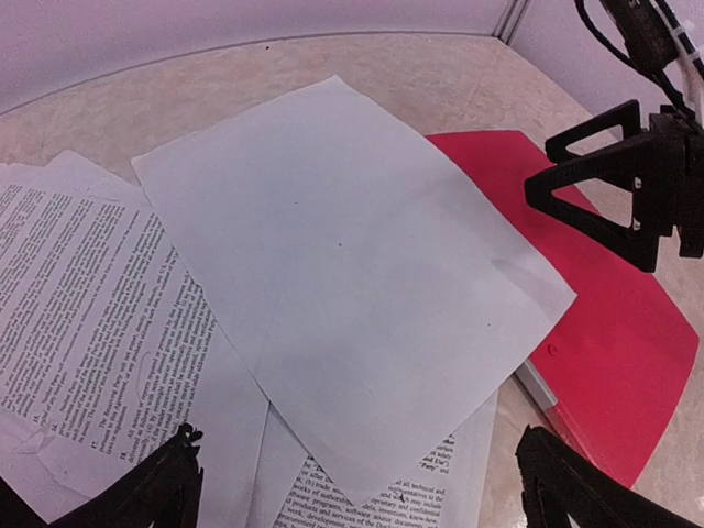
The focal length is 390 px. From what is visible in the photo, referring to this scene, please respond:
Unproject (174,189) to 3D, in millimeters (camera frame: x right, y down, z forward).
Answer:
(-131, -55, 262)

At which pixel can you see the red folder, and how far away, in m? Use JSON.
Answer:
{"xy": [622, 341], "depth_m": 0.248}

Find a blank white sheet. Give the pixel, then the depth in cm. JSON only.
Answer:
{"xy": [341, 264], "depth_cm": 25.3}

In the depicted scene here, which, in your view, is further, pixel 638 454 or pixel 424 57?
pixel 424 57

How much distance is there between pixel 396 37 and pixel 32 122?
0.475 meters

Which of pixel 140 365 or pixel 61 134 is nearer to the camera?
pixel 140 365

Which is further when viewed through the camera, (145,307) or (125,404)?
(145,307)

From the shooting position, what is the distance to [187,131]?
0.984 feet

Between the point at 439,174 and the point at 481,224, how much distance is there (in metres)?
0.051

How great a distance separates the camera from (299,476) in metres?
0.177

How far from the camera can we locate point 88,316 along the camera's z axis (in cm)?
19.5

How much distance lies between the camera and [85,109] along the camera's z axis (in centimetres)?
29.5

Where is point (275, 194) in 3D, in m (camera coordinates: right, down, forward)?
(-0.056, -0.051, 0.277)

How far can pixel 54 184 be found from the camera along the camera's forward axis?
24.2 centimetres

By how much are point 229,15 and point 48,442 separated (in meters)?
0.466

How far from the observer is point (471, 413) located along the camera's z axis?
20.5cm

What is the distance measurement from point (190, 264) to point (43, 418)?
0.132m

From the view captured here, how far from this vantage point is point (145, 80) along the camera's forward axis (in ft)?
1.090

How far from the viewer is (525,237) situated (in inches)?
11.01
